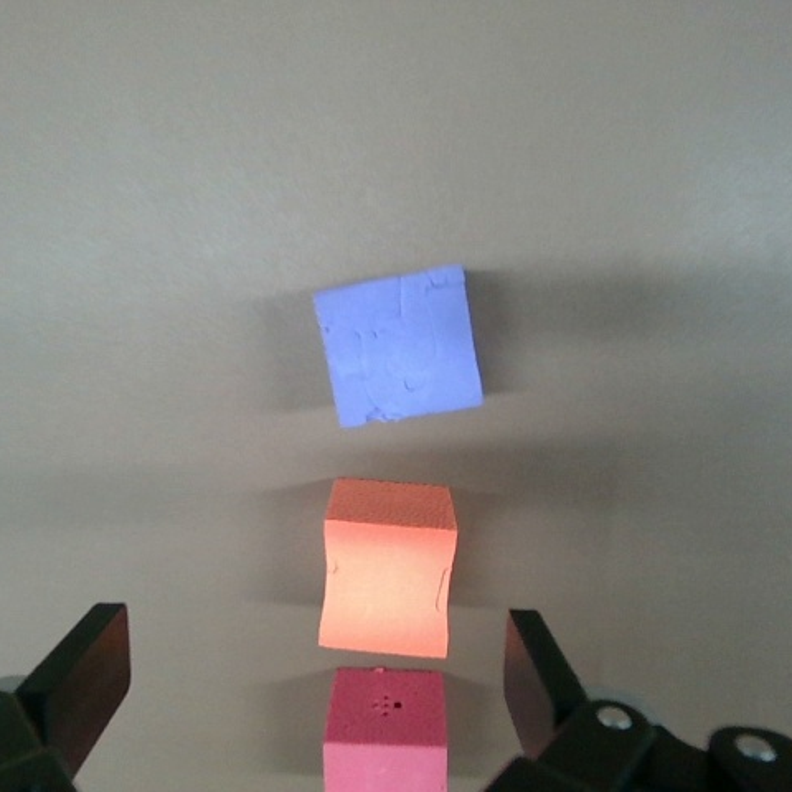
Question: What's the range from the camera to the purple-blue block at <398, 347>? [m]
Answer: 0.263 metres.

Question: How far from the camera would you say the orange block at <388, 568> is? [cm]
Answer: 28.6 centimetres.

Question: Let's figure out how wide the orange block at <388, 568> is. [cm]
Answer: 5.6 centimetres.

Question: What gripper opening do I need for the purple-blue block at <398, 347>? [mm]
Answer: 61 millimetres.

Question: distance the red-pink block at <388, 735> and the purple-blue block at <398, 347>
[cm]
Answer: 19.1 centimetres.

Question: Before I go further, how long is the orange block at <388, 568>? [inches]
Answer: 3.3 inches.

